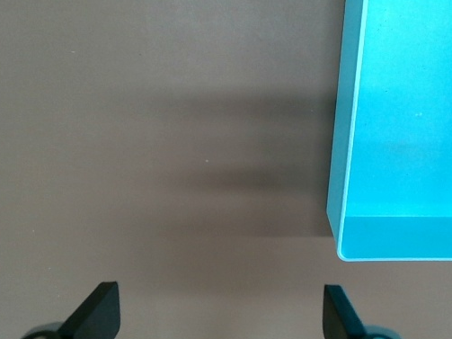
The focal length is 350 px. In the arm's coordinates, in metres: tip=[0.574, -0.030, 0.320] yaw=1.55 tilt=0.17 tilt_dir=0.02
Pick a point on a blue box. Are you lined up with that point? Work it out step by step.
Blue box: at (431, 176)
Going straight down, the gripper lands at: (235, 142)
Error right in the image ≈ 0.280 m
Error up in the image ≈ -0.052 m
Image right, in the arm's axes = (cos(yaw), sin(yaw)) = (cos(1.55), sin(1.55)) = (0.021, 1.000)
Image up, in the arm's axes = (-sin(yaw), cos(yaw)) = (-1.000, 0.021)
Move = error right * image right + error up * image up = 0.280 * (0.021, 1.000) + (-0.052) * (-1.000, 0.021) = (0.058, 0.279) m
Target = tip + move = (0.574, -0.030) + (0.058, 0.279) = (0.632, 0.249) m
Length of the move = sqrt(0.058^2 + 0.279^2) = 0.285 m
Lined up (within 0.02 m)? 0.285 >= 0.02, so no
